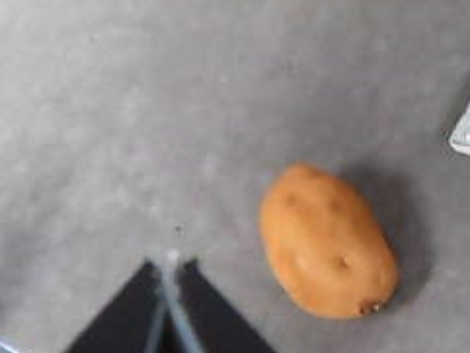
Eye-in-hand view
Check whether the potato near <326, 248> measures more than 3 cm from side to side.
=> yes
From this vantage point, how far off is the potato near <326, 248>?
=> 18.1 in, roughly.
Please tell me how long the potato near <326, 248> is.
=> Looks like 3.5 in.
